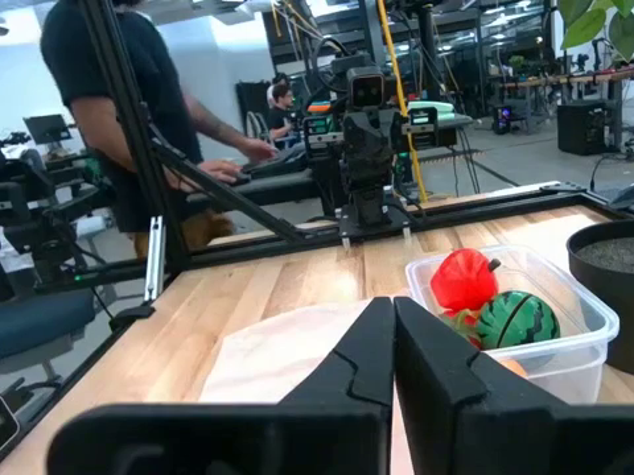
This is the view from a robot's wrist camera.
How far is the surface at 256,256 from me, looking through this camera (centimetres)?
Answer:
Approximately 79.7 cm
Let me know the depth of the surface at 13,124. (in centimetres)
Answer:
Approximately 438.1 cm
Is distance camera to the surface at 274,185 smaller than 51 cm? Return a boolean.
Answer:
False
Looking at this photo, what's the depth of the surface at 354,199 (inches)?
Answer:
Approximately 29.8 in
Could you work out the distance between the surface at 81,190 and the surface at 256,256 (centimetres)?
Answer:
Approximately 44.1 cm
